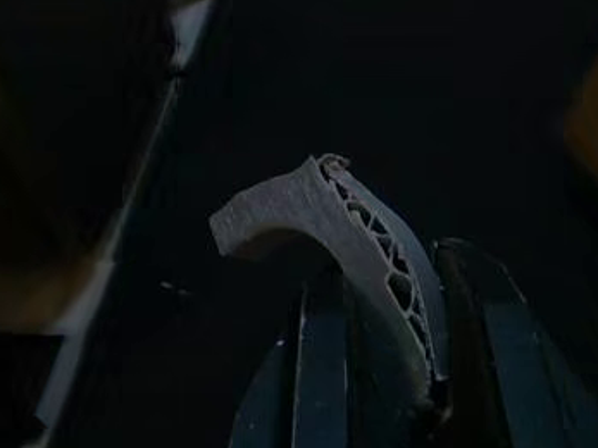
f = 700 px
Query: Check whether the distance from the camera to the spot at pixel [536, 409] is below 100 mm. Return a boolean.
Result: True
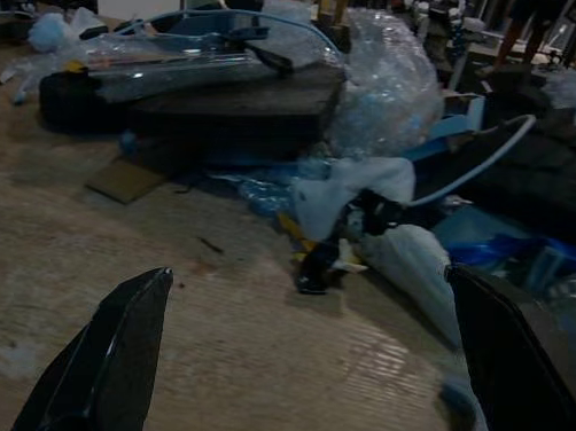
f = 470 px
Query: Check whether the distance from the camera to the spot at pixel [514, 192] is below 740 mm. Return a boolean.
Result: True
